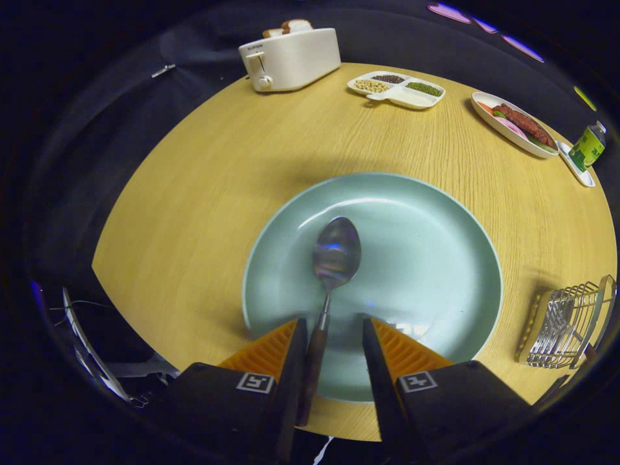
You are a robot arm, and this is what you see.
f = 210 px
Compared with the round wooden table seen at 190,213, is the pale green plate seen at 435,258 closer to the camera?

yes

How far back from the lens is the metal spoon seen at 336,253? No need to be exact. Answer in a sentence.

From where the picture was taken, the metal spoon seen at 336,253 is about 163 mm away.

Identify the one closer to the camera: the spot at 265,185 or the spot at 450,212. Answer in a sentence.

Of the spot at 265,185 and the spot at 450,212, the lower depth value goes to the spot at 450,212.

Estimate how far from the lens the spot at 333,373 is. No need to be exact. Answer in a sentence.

The spot at 333,373 lies at roughly 127 mm from the camera.

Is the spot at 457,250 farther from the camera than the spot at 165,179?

no

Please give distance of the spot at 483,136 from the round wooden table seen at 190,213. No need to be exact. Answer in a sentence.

The spot at 483,136 and the round wooden table seen at 190,213 are 431 mm apart.

